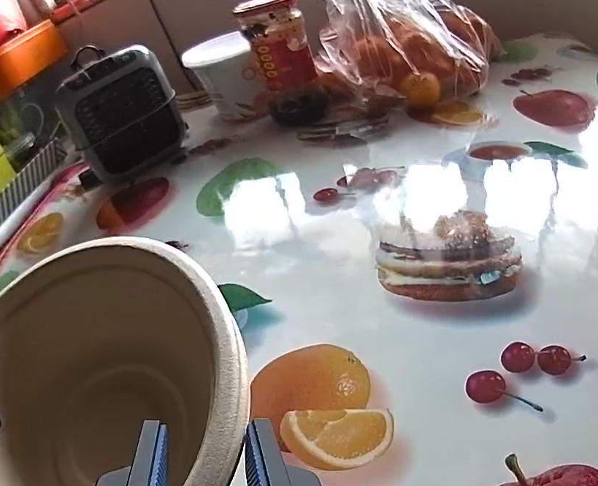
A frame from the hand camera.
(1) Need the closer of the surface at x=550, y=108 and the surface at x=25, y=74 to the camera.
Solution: surface at x=550, y=108
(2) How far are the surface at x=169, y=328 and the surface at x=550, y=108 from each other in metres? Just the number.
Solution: 0.418
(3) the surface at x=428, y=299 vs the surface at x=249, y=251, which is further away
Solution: surface at x=249, y=251
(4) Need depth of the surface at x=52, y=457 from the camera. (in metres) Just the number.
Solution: 0.149
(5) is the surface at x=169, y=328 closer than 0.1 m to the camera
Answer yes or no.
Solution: no
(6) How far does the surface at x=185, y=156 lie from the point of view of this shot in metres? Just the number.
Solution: 0.482
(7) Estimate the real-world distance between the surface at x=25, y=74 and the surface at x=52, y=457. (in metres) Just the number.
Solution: 0.672
